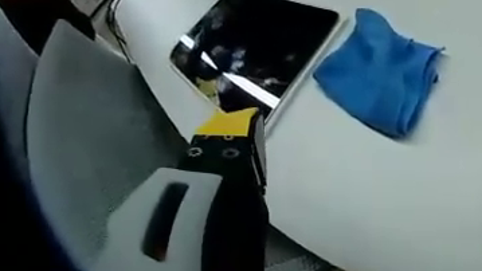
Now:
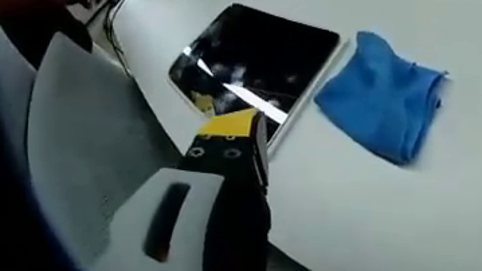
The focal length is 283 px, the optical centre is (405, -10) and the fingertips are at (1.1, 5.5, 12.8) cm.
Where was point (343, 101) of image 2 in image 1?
[341, 77]
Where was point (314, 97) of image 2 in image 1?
[313, 72]
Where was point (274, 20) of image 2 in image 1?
[275, 2]
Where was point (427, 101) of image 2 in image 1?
[424, 75]
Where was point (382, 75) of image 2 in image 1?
[380, 52]
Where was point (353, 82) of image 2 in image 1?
[352, 58]
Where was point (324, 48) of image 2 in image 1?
[323, 27]
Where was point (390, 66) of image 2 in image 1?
[388, 43]
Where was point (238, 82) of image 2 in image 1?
[238, 62]
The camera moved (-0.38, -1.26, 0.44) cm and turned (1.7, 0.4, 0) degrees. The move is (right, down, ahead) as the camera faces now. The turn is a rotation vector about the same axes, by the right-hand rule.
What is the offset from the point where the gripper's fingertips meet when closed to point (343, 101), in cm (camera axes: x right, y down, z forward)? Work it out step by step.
Match in image 1: (341, 77)
Lens distortion: too large to triangulate
Depth ≈ 21.9 cm
Right of the camera ≈ -5.3 cm
Down from the camera ≈ 9.3 cm
Offset = (right, down, depth) − fingertips = (-5.3, 9.3, 21.9) − (1.1, 5.5, 12.8) = (-6.4, 3.8, 9.1) cm
Between the fingers? no
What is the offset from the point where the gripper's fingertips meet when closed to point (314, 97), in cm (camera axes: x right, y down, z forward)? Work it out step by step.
Match in image 1: (313, 72)
Lens distortion: too large to triangulate
Depth ≈ 22.6 cm
Right of the camera ≈ -8.0 cm
Down from the camera ≈ 9.4 cm
Offset = (right, down, depth) − fingertips = (-8.0, 9.4, 22.6) − (1.1, 5.5, 12.8) = (-9.1, 3.9, 9.8) cm
Between the fingers? no
